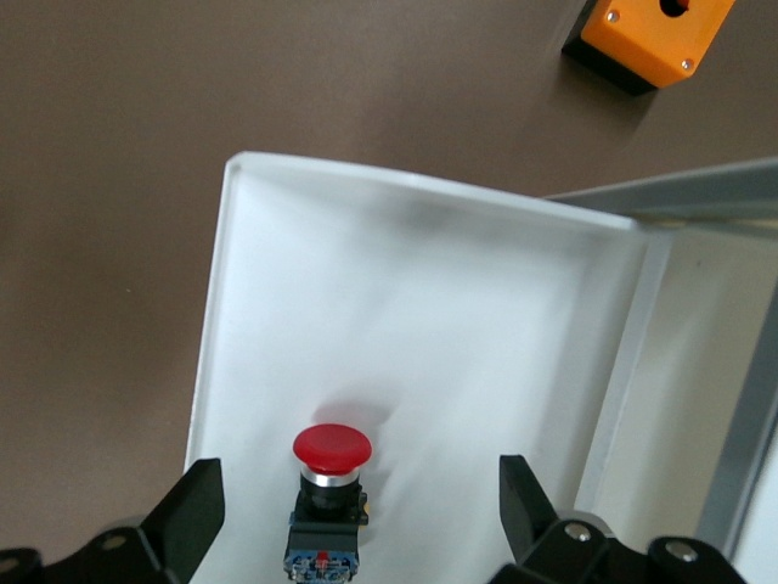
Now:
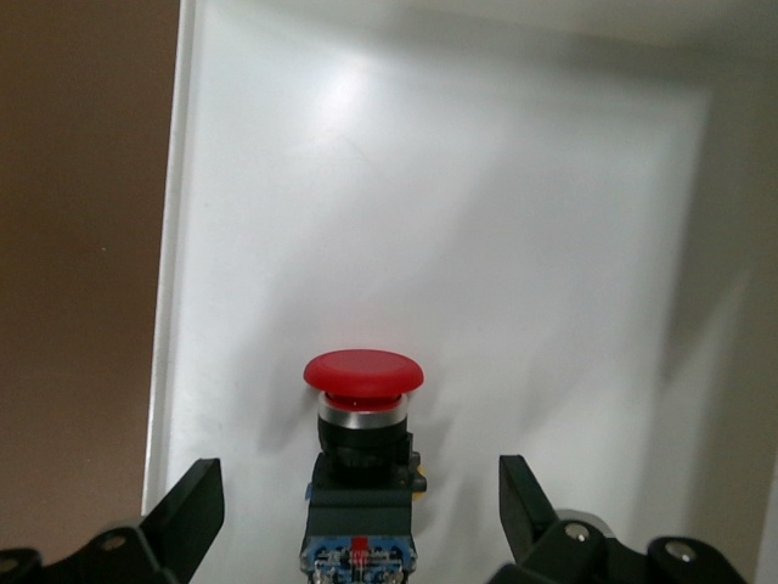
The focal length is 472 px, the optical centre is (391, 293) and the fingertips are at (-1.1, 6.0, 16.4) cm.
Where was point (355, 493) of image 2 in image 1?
[322, 525]
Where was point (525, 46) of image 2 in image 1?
[459, 227]
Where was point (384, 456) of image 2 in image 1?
[342, 503]
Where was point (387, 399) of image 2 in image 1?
[346, 469]
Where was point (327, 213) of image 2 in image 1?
[315, 333]
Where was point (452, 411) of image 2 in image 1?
[391, 466]
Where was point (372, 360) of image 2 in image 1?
[339, 440]
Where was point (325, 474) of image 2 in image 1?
[303, 511]
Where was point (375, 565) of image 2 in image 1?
[331, 568]
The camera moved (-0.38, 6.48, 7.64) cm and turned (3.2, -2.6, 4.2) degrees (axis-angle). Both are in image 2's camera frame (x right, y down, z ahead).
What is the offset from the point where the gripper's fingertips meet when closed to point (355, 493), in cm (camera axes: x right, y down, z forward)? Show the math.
Same point in image 1: (322, 525)
Lens distortion: small
Without the rotation = (322, 525) rotated by (-3.2, 2.6, -4.2) degrees = (361, 561)
Disparity in y = 561 − 493 = 68 px
Pixels from centre = 561 − 293 = 268 px
Depth = (focal length × move down − pixels from centre × move ahead) / disparity = (472 × 6.48 − 268 × 7.64) / 68 = (3058.56 − 2047.52) / 68 = 1011.04 / 68 = 14.9 cm
Right of the camera = (x − centre x) × depth / focal length = (355 − 391) × 14.9 / 472 = -1.1 cm
Down from the camera = (y − centre y) × depth / focal length = (493 − 293) × 14.9 / 472 = 6.3 cm
Offset = (right, down, depth) − fingertips = (-1.1, 6.3, 14.9) − (-1.1, 6.0, 16.4) = (0.0, 0.3, -1.5) cm
Between the fingers? yes
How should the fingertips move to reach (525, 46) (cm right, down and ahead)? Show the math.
Same point in image 1: (459, 227)
Lens distortion: small
Without the rotation = (459, 227) rotated by (-3.2, 2.6, -4.2) degrees = (476, 248)
Disparity in y = 248 − 46 = 202 px
Pixels from centre = 248 − 293 = -45 px
Depth = (focal length × move down − pixels from centre × move ahead) / disparity = (472 × 6.48 − (-45) × 7.64) / 202 = (3058.56 − (-343.8)) / 202 = 3402.36 / 202 = 16.8 cm
Right of the camera = (x − centre x) × depth / focal length = (525 − 391) × 16.8 / 472 = 4.8 cm
Down from the camera = (y − centre y) × depth / focal length = (46 − 293) × 16.8 / 472 = -8.8 cm
Offset = (right, down, depth) − fingertips = (4.8, -8.8, 16.8) − (-1.1, 6.0, 16.4) = (5.9, -14.8, 0.4) cm
Between the fingers? no
